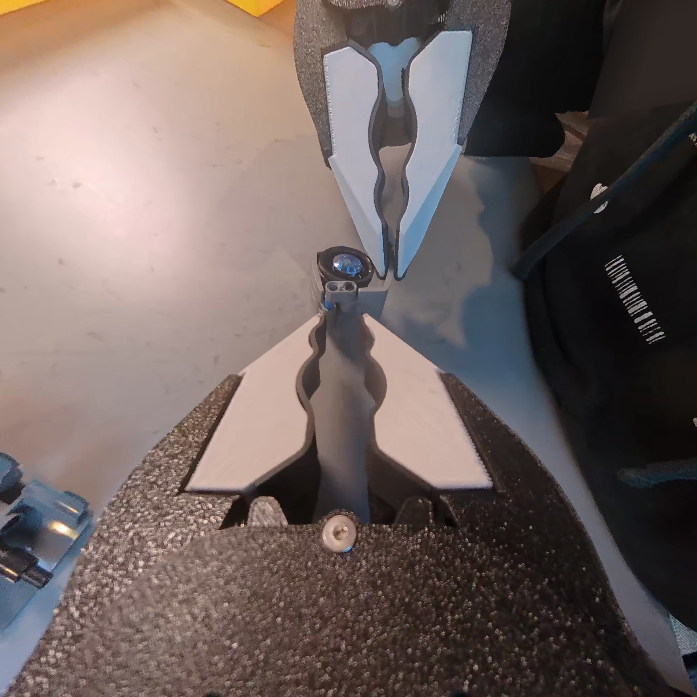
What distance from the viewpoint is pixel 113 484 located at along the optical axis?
0.417ft

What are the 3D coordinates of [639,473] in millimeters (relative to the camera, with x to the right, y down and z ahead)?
(147, 63, 147)

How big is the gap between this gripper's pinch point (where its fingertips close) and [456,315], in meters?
0.097

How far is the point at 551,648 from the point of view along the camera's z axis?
0.040m

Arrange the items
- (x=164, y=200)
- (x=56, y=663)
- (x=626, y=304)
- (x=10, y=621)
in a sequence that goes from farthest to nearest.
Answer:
(x=164, y=200) → (x=626, y=304) → (x=10, y=621) → (x=56, y=663)

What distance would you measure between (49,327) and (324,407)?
0.141 meters

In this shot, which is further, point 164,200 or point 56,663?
point 164,200

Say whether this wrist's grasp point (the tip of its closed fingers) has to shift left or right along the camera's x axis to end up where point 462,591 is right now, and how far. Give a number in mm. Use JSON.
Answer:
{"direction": "right", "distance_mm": 18}

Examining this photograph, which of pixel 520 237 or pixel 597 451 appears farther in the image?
pixel 520 237

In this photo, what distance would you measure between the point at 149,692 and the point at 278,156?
0.267m

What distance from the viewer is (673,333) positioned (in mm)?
144

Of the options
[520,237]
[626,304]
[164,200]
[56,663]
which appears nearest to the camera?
[56,663]

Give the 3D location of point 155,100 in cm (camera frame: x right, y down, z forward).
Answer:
(-14.0, -18.0, 21.3)

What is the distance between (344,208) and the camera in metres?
0.220

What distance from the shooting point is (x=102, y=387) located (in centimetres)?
13.9

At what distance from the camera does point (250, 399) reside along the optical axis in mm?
86

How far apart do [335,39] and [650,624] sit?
1.109 ft

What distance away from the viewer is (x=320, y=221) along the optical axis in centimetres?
21.0

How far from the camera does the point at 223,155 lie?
0.689ft

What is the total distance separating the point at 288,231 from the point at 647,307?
0.694ft

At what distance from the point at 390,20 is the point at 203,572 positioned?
0.664 ft

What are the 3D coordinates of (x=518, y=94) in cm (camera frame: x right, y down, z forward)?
(15.9, -23.7, 27.3)

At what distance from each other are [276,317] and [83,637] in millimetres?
145

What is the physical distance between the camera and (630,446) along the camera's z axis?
161 mm

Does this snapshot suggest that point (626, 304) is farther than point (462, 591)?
Yes

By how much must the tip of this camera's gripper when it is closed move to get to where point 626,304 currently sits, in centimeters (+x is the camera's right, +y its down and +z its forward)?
(15.5, -1.0, 1.1)

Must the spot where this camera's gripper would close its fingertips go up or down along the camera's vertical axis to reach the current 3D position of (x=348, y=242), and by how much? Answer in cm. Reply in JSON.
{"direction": "up", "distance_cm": 6.2}
